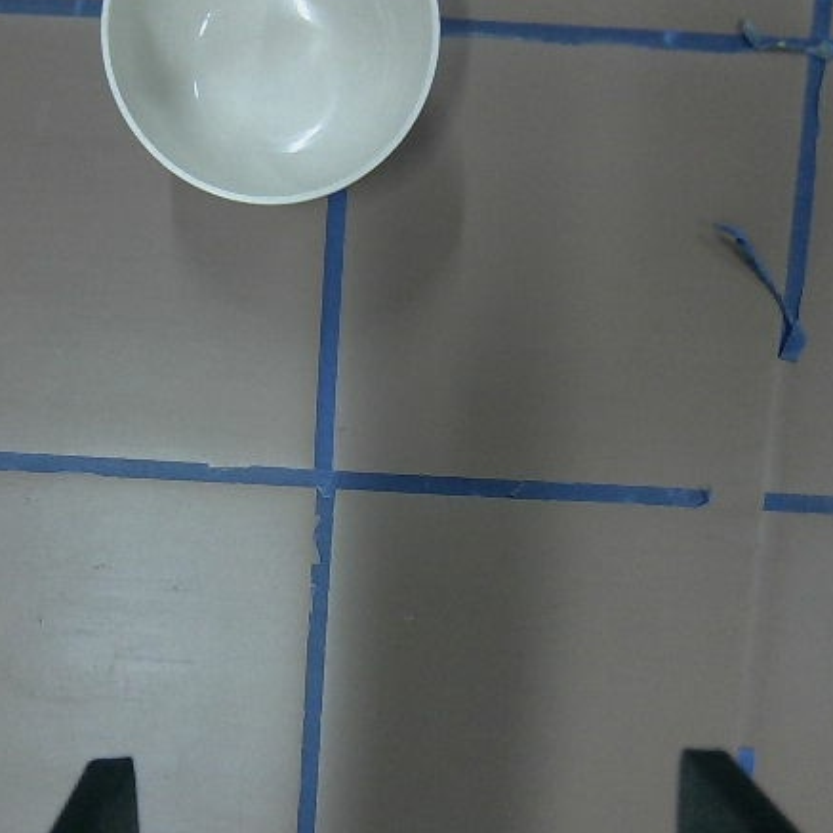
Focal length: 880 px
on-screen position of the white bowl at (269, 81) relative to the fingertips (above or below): Above.
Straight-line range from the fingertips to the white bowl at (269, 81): 387 millimetres.
